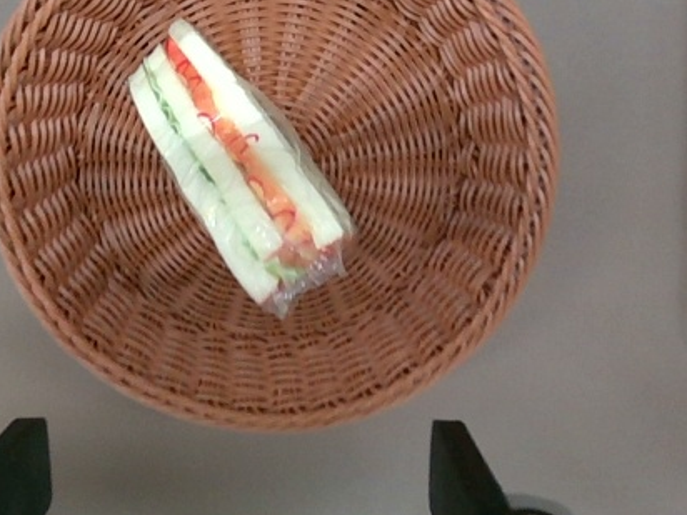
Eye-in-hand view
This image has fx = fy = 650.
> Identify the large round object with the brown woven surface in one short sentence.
It is a wicker basket.
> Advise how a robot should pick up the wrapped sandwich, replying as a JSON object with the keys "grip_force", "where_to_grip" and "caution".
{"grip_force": "gentle", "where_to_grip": "across its narrow width, near the middle", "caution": "Avoid squashing the soft bread or tearing the clear wrapping."}
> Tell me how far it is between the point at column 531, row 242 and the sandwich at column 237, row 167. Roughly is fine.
164 mm
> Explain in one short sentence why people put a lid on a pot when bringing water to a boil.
A lid traps heat and steam, so the water boils faster.
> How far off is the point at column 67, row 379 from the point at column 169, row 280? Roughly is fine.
104 mm
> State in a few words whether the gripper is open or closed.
Open, fingers wide apart.
